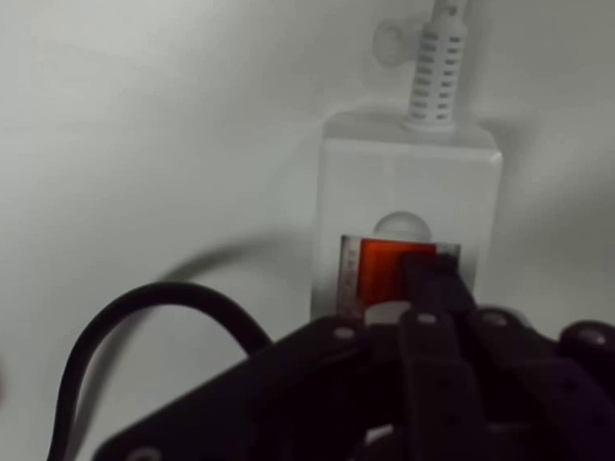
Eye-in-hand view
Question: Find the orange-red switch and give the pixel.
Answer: (x=378, y=273)

